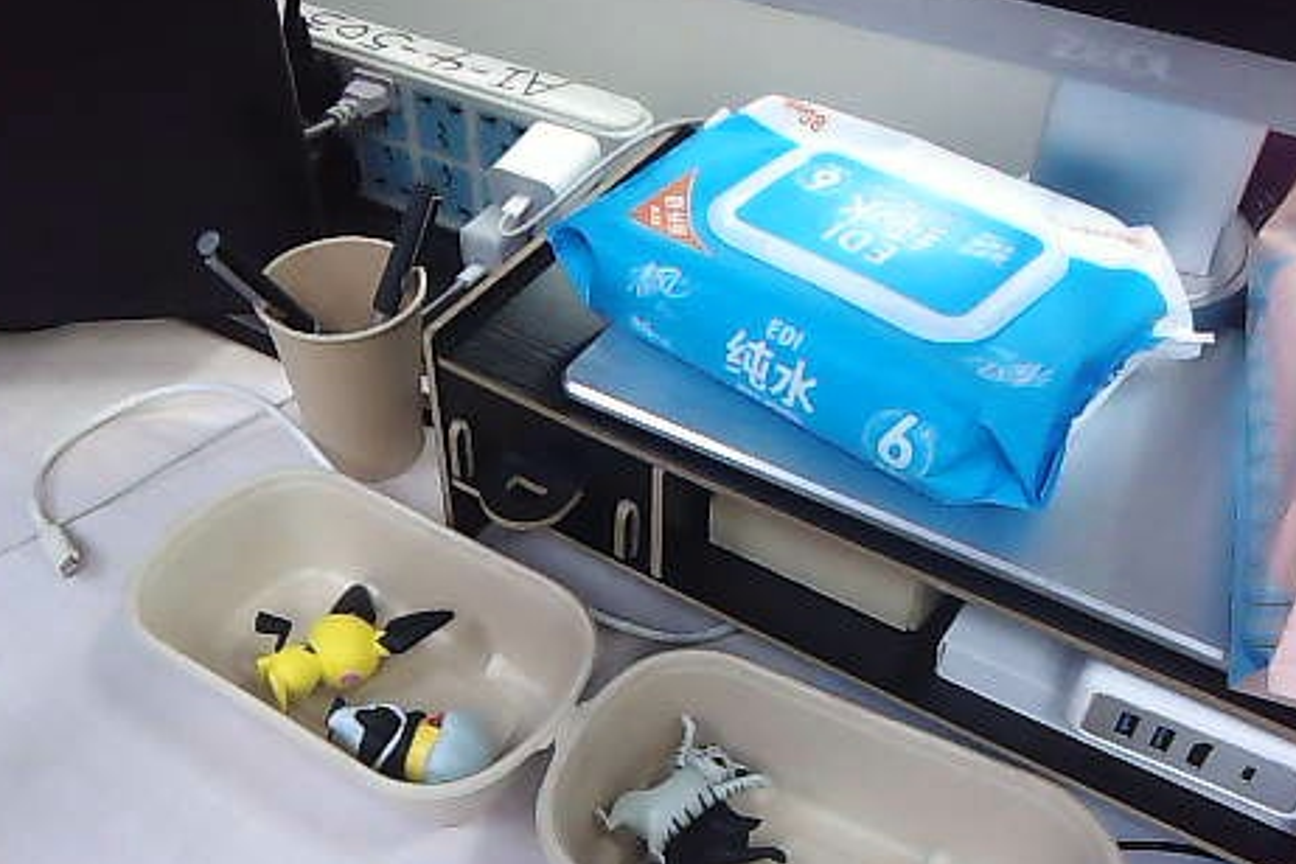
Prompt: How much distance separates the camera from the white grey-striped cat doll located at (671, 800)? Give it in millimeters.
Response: 462 mm

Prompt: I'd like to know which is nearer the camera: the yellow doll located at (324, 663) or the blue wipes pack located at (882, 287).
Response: the blue wipes pack

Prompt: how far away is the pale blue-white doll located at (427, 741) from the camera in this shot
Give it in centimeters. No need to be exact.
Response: 46 cm

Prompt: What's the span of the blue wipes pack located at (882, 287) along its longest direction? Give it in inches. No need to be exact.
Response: 8 in

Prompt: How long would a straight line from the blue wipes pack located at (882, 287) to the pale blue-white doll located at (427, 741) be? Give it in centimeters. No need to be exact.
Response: 22 cm

